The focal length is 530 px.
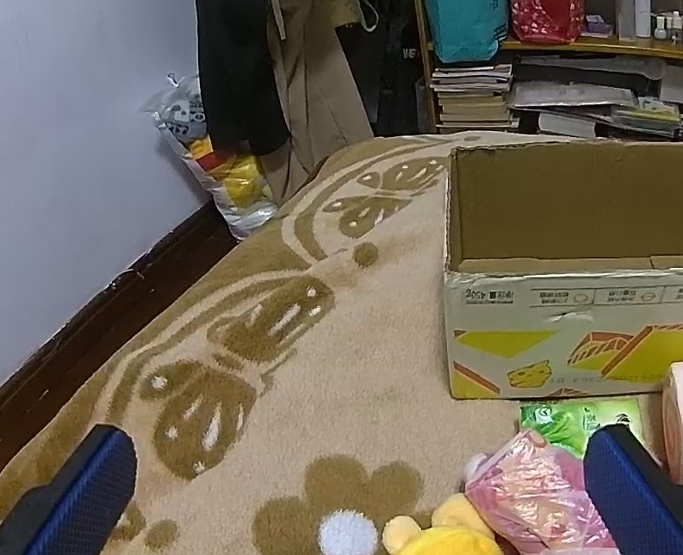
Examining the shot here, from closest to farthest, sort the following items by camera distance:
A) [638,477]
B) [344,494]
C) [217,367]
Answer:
[638,477] → [344,494] → [217,367]

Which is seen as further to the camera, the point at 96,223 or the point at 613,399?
the point at 96,223

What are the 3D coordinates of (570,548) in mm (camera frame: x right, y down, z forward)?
(102, 123, 202)

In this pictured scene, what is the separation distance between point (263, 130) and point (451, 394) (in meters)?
1.01

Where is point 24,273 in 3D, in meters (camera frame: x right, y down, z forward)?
(-0.708, -0.008, 1.037)

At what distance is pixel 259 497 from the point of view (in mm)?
304

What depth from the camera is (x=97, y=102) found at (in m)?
1.11

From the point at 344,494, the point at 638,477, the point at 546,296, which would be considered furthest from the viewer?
the point at 344,494

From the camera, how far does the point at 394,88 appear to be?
1322 millimetres

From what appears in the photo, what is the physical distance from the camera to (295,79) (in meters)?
1.22

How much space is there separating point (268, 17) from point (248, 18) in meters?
0.05

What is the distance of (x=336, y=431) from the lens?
1.133 ft

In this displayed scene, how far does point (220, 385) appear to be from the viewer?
402mm

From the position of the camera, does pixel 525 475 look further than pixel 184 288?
No

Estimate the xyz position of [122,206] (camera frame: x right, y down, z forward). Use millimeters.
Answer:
(-546, -176, 1242)

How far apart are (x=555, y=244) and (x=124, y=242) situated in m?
1.13

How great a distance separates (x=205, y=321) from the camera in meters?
0.48

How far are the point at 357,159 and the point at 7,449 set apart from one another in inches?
38.93

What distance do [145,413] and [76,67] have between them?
98.7 cm

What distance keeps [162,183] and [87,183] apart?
23.7cm

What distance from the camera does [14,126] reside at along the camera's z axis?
0.95 meters

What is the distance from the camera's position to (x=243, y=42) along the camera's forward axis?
1093mm

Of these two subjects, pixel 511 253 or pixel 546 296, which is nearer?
pixel 546 296
